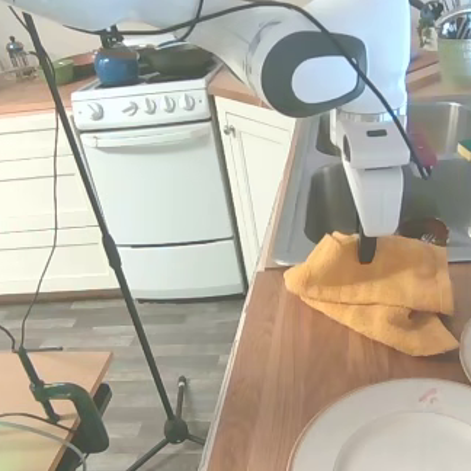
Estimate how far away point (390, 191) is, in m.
0.606
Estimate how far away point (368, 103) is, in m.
0.606
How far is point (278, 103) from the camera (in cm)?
56.3
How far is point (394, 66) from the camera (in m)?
0.587
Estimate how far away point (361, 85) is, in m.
0.573
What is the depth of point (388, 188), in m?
0.605
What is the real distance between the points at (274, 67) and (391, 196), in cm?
18.2
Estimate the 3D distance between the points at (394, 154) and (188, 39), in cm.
25.4
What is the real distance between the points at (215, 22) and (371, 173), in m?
0.232
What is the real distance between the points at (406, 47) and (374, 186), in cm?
14.6
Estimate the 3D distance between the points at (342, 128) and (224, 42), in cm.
16.1
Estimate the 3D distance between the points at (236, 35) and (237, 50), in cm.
1.9
